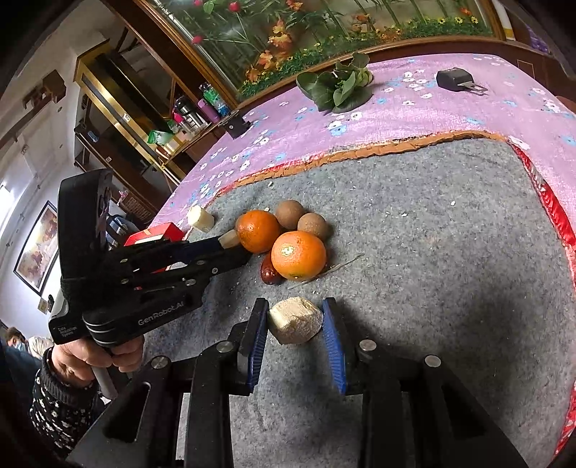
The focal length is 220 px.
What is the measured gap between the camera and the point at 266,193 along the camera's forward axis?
0.782 ft

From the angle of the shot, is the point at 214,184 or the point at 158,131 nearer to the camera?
the point at 214,184

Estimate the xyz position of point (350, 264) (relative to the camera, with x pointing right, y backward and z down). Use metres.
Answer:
(0.036, -0.137, 0.010)

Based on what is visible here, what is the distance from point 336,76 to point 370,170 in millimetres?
245

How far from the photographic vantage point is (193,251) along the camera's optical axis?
188 mm

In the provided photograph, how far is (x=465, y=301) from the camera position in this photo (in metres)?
0.09

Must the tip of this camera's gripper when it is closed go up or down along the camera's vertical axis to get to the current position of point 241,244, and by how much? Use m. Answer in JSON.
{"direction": "up", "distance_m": 0.040}

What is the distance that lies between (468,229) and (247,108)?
157.5 centimetres

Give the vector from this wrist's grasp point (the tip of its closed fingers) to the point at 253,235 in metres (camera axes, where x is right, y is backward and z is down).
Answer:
(-0.031, -0.037, -0.046)

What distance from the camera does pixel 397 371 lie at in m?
0.06

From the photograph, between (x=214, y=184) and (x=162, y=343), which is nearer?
(x=162, y=343)

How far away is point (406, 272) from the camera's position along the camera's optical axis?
0.11 metres

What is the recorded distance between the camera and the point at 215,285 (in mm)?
195

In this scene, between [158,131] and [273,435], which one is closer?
[273,435]

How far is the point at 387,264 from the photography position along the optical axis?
0.12 m

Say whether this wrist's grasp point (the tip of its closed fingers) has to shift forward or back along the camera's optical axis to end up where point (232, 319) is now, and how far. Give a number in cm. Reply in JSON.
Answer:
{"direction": "forward", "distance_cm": 3.1}

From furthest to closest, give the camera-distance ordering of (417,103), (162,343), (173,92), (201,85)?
(173,92) → (201,85) → (417,103) → (162,343)

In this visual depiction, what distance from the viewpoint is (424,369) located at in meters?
0.06

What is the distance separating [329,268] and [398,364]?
8.4 centimetres

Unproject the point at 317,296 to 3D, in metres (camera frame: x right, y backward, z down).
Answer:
(0.015, -0.136, 0.030)

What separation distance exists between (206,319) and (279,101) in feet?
2.14

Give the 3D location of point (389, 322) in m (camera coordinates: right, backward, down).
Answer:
(0.050, -0.103, 0.039)

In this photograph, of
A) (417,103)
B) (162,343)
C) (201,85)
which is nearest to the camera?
(162,343)

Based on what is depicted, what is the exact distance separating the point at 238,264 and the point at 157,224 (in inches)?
16.08

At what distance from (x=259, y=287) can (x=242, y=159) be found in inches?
11.86

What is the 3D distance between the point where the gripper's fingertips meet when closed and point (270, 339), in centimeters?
2.7

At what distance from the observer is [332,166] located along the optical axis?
201 millimetres
